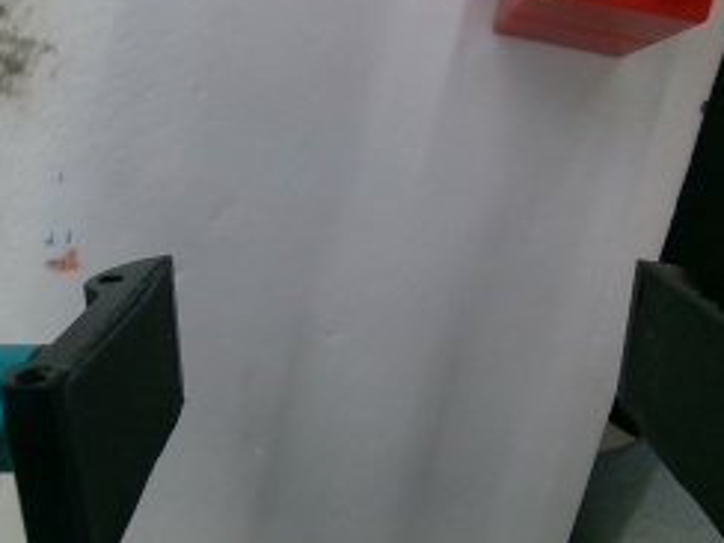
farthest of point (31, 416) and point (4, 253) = point (4, 253)
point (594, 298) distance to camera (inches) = 6.6
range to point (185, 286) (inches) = 6.7
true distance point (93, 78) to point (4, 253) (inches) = 2.1
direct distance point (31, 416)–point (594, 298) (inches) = 5.5
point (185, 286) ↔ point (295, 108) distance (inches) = 2.2
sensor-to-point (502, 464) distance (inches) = 6.9
